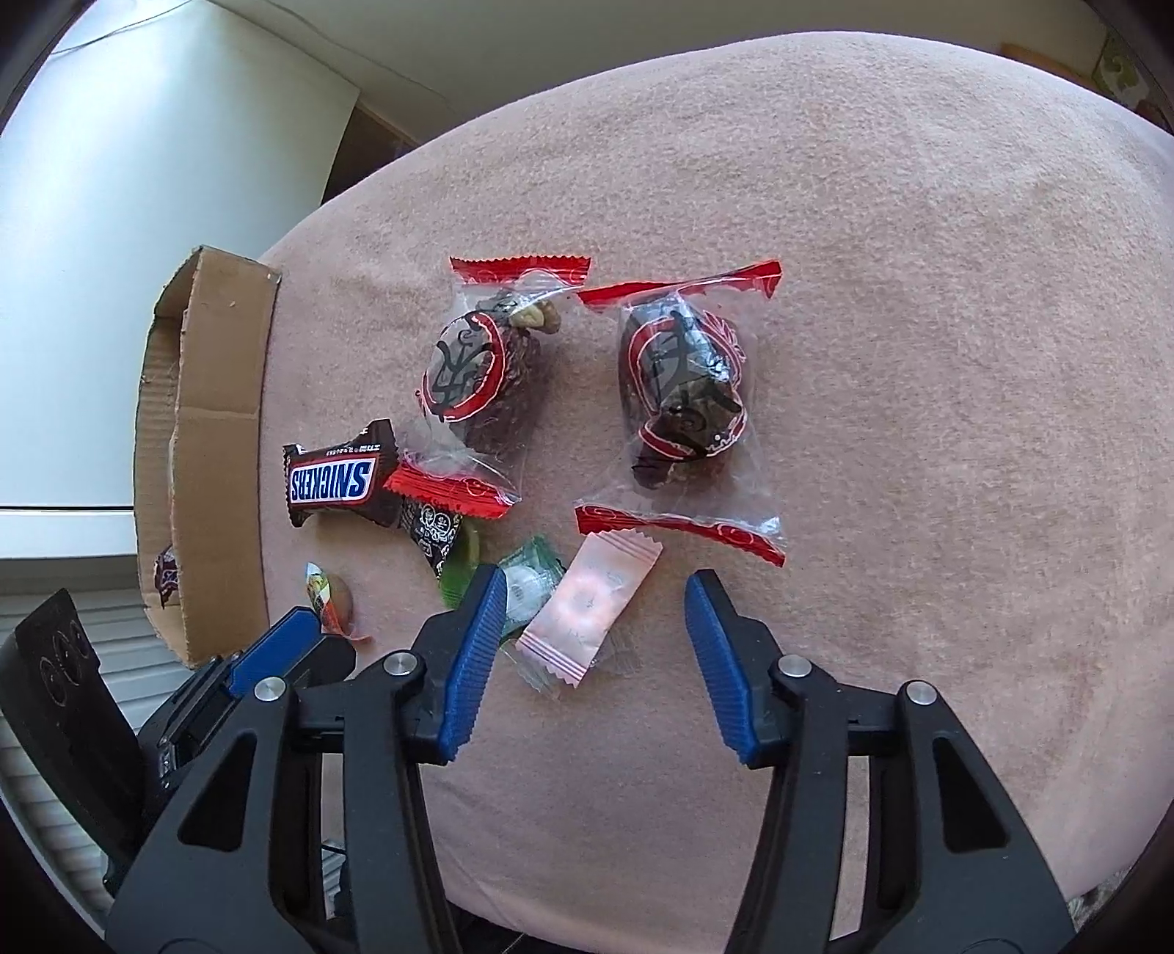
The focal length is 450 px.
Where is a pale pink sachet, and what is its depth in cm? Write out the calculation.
Position in the image: (613, 561)
Edge pixels: (562, 579), (618, 616)
Span in pixels = sqrt((618 - 562)^2 + (616 - 579)^2) = 67 px
Physical span ≈ 1.9 cm
Depth = focal length * physical span / span in pixels = 450 * 1.9 / 67 = 12.8 cm
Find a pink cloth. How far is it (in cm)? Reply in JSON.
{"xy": [963, 415], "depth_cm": 9.1}
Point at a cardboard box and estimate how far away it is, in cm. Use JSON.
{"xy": [213, 312], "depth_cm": 18.4}
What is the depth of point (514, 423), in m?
0.131
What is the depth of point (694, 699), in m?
0.120
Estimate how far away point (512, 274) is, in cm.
12.9
